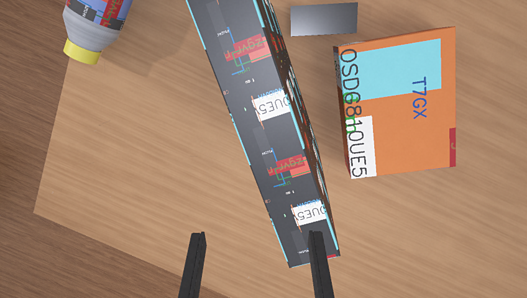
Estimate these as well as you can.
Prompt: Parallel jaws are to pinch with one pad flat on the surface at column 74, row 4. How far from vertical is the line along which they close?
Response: Approx. 18°

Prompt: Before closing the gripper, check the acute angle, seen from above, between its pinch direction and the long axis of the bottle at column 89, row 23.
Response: Approx. 60°

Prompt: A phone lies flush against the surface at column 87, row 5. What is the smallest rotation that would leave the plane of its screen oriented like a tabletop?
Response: Approx. 10°

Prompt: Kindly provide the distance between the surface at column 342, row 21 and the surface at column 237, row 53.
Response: Approx. 20 centimeters

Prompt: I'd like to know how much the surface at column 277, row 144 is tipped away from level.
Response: Approx. 0°

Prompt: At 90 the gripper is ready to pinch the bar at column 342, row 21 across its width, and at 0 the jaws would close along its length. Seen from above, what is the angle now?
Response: Approx. 2°

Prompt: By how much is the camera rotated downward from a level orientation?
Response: Approx. 71°

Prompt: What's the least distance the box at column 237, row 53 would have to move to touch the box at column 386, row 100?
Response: Approx. 3 centimeters

